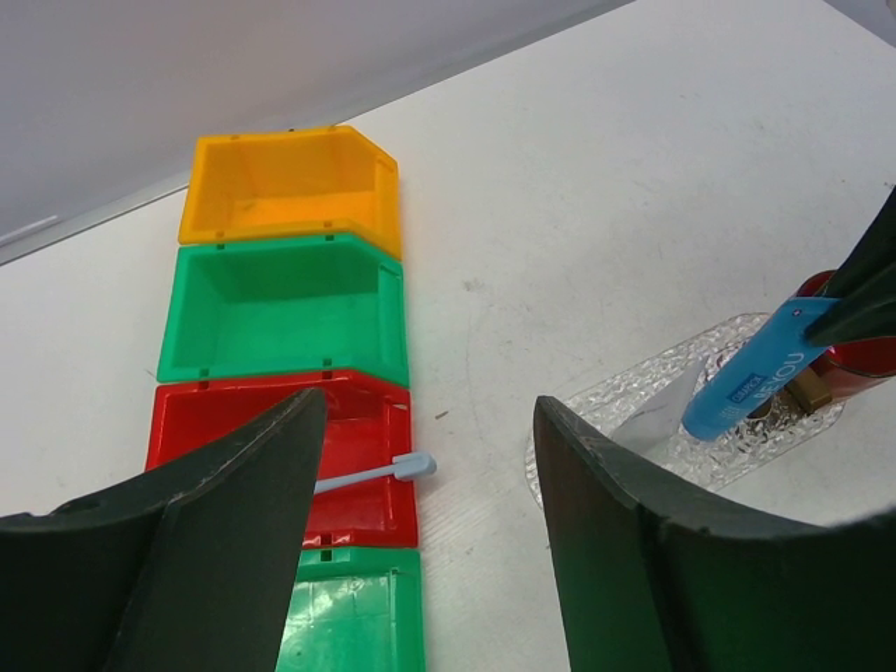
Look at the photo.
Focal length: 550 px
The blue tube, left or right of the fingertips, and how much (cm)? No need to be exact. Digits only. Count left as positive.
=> -17
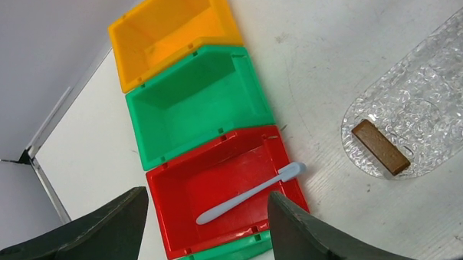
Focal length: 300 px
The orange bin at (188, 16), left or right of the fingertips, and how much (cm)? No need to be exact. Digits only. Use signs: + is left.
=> 5
